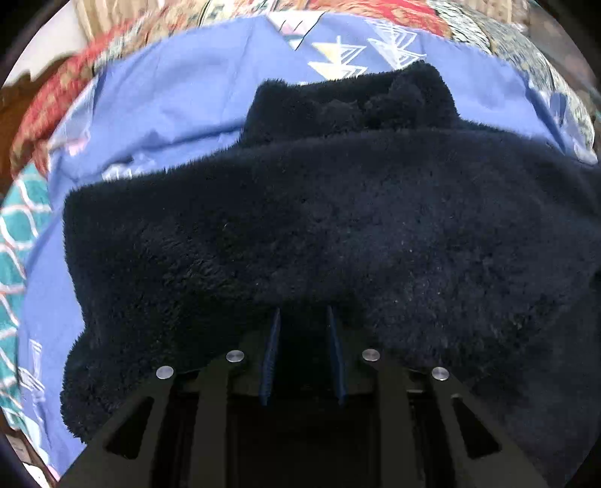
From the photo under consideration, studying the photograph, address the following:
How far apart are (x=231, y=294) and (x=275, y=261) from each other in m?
0.028

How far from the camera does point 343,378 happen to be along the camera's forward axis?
68 millimetres

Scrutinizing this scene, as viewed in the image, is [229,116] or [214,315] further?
[229,116]

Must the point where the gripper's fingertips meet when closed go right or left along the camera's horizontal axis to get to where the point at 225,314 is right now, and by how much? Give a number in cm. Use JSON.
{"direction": "left", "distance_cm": 3.7}

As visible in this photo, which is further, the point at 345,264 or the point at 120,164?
the point at 120,164

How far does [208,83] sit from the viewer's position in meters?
0.226

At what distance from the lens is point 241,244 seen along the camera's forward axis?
116 mm

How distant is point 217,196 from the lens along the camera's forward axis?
0.119m

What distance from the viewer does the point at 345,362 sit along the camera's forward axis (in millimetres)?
76

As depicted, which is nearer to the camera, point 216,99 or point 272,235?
point 272,235

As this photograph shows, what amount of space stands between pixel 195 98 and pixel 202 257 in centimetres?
25.2

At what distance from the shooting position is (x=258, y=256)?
0.116 metres

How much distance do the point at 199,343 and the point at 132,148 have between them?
0.304m

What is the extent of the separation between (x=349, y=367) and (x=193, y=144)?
0.282 metres

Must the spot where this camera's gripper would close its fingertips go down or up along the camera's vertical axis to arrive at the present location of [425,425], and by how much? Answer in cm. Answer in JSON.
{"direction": "down", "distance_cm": 1.8}

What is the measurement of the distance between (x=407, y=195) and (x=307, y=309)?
81mm

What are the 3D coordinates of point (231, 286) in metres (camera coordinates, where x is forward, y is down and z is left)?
(0.113, 0.016, 0.035)

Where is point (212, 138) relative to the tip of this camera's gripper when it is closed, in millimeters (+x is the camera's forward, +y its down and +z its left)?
(105, -173, 104)

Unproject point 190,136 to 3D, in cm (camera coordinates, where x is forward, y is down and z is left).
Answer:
(23.7, -14.9, 13.7)

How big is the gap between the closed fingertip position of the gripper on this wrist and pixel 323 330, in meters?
0.025

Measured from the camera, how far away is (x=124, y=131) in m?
0.240

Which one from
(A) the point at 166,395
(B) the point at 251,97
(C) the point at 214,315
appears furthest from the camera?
(B) the point at 251,97

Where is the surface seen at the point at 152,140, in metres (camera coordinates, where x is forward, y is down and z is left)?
(0.237, -0.156, 0.200)

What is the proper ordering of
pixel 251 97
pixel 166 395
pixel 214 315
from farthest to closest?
pixel 251 97
pixel 214 315
pixel 166 395

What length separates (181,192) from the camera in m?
0.118

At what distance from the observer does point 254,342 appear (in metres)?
0.090

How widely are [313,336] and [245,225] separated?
66 mm
